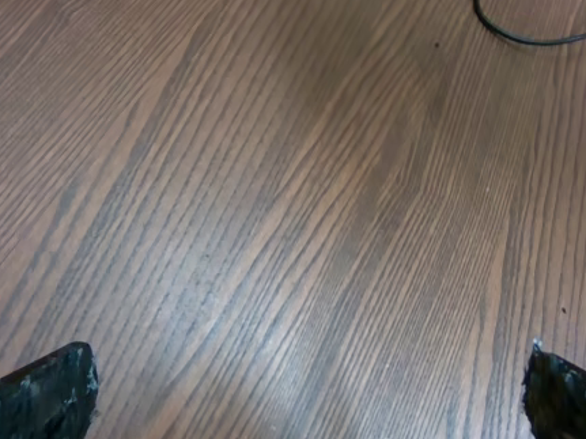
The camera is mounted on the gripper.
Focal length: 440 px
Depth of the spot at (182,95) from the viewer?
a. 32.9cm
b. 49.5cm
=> a
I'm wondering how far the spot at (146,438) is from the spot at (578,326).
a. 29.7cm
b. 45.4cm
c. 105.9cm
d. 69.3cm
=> a
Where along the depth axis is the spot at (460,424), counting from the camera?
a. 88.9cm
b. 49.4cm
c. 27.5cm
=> c
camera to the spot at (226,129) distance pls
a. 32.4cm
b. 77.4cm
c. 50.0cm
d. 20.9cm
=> a
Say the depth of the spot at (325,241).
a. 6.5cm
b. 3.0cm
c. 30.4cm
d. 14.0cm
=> c
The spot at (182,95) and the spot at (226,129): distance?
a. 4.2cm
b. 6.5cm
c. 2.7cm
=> a
